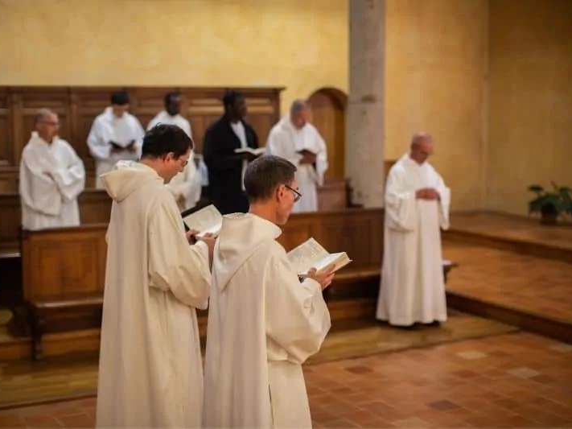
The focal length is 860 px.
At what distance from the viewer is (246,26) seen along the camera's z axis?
13078 mm

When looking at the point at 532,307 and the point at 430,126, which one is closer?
the point at 532,307

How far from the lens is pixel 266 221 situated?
320 centimetres

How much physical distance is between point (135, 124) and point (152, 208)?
7513mm

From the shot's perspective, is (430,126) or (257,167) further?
(430,126)

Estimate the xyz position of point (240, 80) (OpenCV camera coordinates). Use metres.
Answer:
(-0.69, -2.04, 13.08)

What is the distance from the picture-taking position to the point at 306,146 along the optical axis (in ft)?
31.3

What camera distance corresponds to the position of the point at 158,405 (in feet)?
12.6

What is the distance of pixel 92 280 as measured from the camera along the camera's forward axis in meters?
7.24

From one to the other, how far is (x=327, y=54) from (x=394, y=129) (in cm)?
179

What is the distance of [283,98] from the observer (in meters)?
13.5

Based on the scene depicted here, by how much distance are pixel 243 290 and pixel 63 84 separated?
931 cm

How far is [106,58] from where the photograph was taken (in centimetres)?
1208

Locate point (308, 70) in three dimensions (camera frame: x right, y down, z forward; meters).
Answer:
(0.36, -2.29, 13.66)

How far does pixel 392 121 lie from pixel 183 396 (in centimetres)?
1111

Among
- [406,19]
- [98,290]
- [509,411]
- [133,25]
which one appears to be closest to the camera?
[509,411]

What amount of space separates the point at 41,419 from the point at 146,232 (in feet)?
7.54

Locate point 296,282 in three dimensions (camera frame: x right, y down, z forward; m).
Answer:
(0.04, 0.25, 3.18)

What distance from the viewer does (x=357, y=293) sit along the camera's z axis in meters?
8.45

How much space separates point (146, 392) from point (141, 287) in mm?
483

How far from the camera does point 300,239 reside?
816 centimetres

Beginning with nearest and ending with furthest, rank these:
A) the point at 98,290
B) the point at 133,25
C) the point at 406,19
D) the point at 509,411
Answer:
1. the point at 509,411
2. the point at 98,290
3. the point at 133,25
4. the point at 406,19
